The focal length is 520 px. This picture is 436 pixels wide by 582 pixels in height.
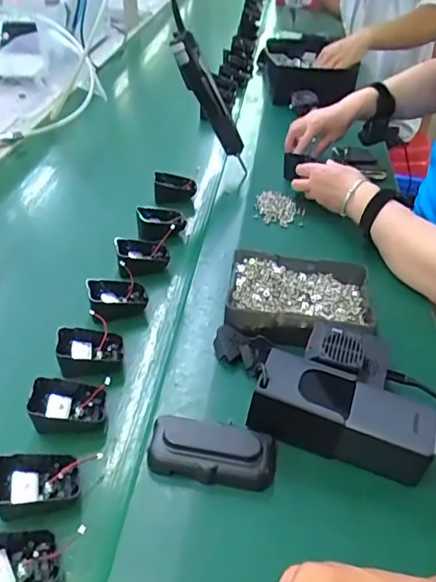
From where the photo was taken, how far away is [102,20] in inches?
66.04

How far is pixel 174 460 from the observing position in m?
0.43

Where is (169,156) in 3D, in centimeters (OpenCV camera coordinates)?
(-12.1, -33.8, 129.5)

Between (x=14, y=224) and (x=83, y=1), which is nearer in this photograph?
(x=14, y=224)

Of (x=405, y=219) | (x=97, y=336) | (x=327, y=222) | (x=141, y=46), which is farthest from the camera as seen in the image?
(x=141, y=46)

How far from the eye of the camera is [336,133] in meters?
0.93

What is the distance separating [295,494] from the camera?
0.43 m

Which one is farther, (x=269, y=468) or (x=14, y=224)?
(x=14, y=224)

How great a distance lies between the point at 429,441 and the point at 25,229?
654 mm

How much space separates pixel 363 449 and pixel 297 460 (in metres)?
0.06

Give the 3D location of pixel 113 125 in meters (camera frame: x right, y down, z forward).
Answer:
(-0.254, -0.404, 1.256)

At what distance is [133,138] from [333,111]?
1.884 ft

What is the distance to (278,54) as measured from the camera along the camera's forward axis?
1.32 meters

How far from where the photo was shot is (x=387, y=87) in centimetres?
91.7

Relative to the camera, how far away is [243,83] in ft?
4.16

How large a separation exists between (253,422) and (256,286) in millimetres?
183

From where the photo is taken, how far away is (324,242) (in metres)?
0.76

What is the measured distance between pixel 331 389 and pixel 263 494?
107 mm

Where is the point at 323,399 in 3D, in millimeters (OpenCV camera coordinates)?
(91, 93, 444)

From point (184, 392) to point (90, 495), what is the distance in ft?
0.44

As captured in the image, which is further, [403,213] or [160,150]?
[160,150]

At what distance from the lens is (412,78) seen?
2.940 ft

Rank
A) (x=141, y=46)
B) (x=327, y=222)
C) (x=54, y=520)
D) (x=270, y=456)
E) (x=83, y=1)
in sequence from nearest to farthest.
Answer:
(x=54, y=520) < (x=270, y=456) < (x=327, y=222) < (x=83, y=1) < (x=141, y=46)
